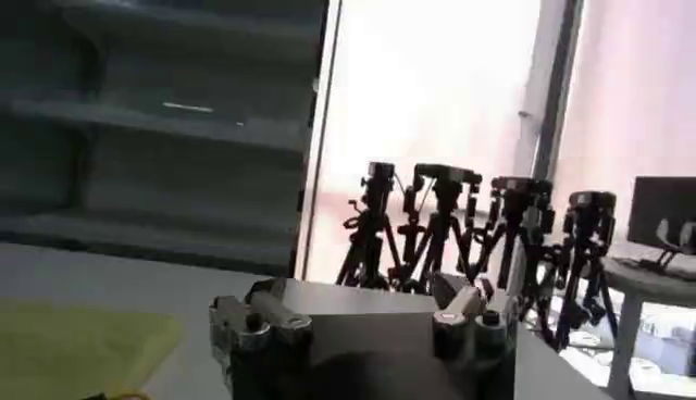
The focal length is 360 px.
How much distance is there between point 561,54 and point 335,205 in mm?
1265

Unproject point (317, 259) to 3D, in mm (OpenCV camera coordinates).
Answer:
(-155, 229, 1593)

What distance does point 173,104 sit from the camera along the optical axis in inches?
56.99

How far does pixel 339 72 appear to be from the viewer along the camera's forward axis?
1.568 metres

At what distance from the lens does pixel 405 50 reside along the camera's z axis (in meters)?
1.615

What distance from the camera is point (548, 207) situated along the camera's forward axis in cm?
117.9

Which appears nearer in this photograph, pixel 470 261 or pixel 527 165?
pixel 470 261

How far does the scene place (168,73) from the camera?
1438mm

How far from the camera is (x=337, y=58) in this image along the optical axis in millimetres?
1560

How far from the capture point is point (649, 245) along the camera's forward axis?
158.2cm

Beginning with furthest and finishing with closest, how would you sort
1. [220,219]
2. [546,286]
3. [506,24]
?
[506,24] → [220,219] → [546,286]

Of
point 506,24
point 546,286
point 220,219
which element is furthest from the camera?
point 506,24

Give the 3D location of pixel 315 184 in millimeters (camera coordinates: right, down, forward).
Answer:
(-149, -94, 1485)

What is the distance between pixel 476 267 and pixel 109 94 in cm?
163.1

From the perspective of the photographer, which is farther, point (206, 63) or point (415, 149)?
point (415, 149)

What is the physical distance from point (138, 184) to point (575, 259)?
5.566 ft

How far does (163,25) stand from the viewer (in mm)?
1146

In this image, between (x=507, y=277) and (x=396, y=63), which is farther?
(x=396, y=63)

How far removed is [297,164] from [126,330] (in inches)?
42.93

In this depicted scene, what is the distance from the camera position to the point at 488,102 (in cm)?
168.0

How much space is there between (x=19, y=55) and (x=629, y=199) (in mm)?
2506

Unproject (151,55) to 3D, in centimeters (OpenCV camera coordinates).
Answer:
(-80.2, -60.4, 142.8)

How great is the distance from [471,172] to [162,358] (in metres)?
1.183
